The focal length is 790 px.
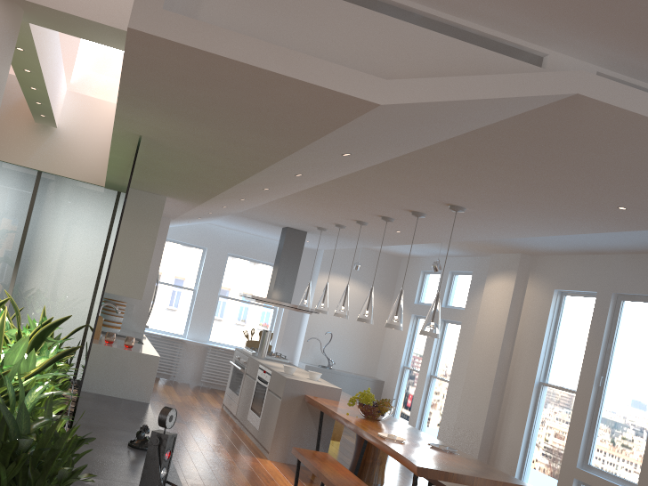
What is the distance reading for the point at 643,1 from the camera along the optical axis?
2549 millimetres

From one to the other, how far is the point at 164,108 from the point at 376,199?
10.1 feet

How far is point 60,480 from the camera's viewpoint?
11.4ft

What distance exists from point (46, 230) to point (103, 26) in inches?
175

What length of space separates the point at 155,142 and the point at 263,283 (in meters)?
8.43

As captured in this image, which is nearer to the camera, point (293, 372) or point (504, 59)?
point (504, 59)

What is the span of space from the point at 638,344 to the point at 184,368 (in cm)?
733

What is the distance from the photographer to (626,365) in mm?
7195

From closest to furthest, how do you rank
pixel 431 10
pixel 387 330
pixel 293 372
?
pixel 431 10 < pixel 293 372 < pixel 387 330

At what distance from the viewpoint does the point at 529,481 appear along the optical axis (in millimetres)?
8142

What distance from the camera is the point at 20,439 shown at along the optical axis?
11.0ft

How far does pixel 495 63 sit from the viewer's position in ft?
9.92

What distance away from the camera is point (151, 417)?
649 cm

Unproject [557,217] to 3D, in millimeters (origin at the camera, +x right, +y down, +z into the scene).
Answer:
(1601, -172, 5458)

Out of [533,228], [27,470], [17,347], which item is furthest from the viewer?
[533,228]

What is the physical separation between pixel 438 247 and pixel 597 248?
2.91 meters

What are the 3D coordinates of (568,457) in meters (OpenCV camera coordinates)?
(2.33, 2.05, 7.52)

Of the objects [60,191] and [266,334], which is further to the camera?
[266,334]

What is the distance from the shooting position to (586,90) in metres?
2.98

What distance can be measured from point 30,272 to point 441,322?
5675mm

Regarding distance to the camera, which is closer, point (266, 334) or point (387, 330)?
point (266, 334)

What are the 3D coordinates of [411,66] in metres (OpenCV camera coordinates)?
(0.32, -0.65, 2.93)

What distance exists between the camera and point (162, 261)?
12425mm
